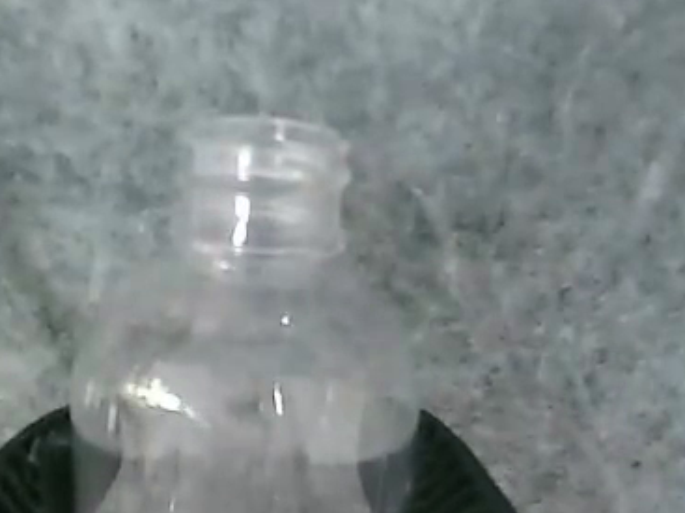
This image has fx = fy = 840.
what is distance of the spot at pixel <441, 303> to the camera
Approx. 12.2 centimetres.
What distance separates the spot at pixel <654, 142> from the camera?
Approx. 11.7 centimetres.
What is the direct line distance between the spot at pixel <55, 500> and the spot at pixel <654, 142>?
Approx. 9.1 centimetres.
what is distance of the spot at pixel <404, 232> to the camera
Approx. 11.8 centimetres.
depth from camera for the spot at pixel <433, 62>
Approx. 11.0 centimetres.
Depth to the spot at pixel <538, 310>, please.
Approx. 12.3 centimetres.
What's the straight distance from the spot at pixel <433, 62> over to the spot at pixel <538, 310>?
Approx. 3.9 centimetres.
